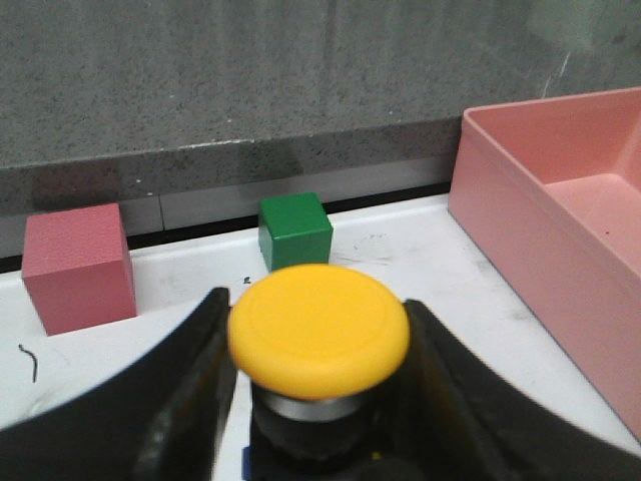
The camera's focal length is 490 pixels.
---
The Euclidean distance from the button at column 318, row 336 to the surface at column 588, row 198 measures 500 mm.
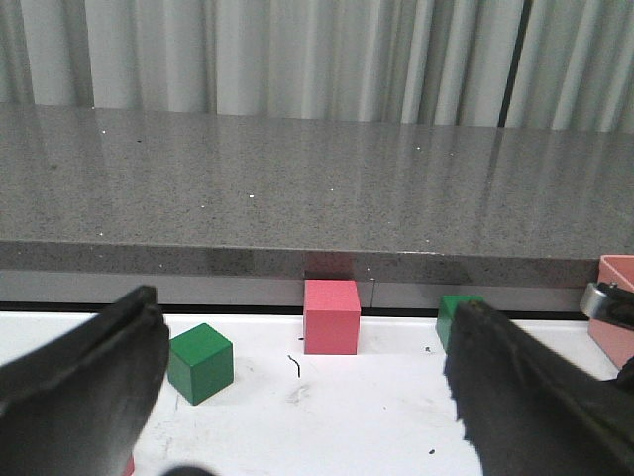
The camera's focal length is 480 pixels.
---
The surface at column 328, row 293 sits 548 mm from the camera.
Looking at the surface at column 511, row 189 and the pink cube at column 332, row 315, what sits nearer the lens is the pink cube at column 332, row 315.
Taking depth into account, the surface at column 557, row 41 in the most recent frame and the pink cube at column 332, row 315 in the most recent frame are 950 mm apart.
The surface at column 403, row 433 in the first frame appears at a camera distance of 101 mm.
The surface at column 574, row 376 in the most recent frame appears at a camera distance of 77 mm.
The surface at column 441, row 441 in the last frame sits 447 mm from the camera.
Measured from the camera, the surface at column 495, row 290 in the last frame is 604 mm away.
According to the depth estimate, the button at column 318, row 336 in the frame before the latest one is 98 mm from the camera.
